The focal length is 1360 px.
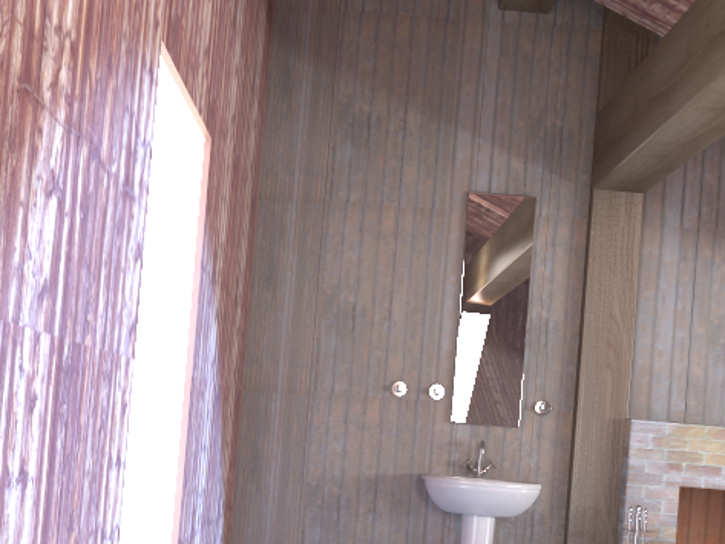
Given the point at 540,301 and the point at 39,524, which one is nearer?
the point at 39,524

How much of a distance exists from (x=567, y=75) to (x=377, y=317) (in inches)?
63.0

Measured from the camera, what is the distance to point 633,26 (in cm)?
717

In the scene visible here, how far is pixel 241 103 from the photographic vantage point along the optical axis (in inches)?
232

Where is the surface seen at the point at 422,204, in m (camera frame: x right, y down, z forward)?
(0.31, -0.35, 7.14)

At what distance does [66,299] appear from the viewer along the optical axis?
269 centimetres

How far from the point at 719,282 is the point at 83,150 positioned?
5.00 m

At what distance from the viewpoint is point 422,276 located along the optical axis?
7.10 metres

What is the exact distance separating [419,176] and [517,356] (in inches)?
41.8

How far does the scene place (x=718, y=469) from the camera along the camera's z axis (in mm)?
6818

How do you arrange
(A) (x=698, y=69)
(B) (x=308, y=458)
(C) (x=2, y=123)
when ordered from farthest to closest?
(B) (x=308, y=458)
(A) (x=698, y=69)
(C) (x=2, y=123)

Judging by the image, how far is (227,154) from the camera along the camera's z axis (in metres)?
5.48

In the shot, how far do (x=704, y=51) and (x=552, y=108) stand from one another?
2.16 meters

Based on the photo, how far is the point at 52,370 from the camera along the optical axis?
261cm

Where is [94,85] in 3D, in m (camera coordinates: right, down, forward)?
(-0.56, -0.39, 2.83)

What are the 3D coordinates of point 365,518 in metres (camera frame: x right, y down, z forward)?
(0.02, 1.27, 6.96)

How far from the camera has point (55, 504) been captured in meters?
2.71

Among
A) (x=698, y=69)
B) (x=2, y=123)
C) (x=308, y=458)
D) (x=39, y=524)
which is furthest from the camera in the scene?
(x=308, y=458)

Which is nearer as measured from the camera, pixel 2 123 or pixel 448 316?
pixel 2 123

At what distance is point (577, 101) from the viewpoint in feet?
23.7

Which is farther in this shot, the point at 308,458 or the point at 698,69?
the point at 308,458

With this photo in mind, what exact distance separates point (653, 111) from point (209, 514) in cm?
253

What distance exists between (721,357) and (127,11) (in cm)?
472
